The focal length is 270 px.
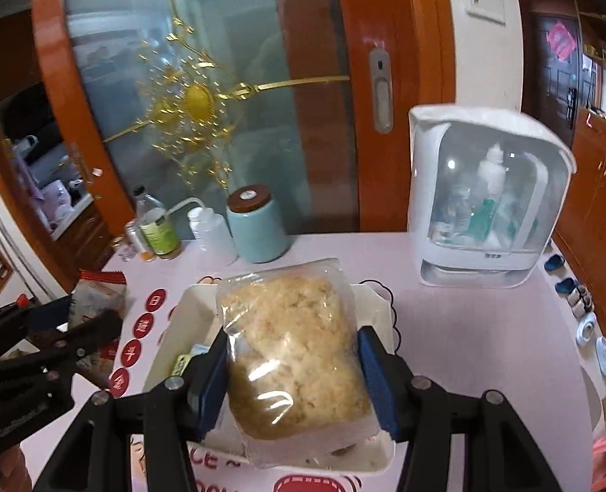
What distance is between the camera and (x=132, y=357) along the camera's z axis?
39.7 centimetres

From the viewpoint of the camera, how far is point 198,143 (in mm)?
514

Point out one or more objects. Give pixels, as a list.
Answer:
- clear crumble-cake bag [296,354]

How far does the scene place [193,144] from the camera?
518 mm

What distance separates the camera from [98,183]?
0.58 meters

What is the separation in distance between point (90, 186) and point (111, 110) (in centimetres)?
28.6

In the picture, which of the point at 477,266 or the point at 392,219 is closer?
the point at 477,266

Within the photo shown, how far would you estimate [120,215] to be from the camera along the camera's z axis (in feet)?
2.12

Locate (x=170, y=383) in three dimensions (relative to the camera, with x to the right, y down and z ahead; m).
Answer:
(-0.043, 0.044, 0.070)

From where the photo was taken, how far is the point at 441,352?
0.34 m

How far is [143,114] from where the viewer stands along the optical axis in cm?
47.3

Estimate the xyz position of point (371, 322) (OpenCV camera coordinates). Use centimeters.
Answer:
(10.8, 11.7, 39.1)

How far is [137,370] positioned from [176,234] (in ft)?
1.11

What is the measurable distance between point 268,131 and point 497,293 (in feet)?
1.79

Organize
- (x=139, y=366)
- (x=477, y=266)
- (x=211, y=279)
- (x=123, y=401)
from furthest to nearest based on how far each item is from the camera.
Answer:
1. (x=211, y=279)
2. (x=139, y=366)
3. (x=477, y=266)
4. (x=123, y=401)

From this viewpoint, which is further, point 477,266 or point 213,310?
point 213,310

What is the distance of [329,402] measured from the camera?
3.40 inches

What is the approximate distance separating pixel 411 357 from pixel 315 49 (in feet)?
1.76
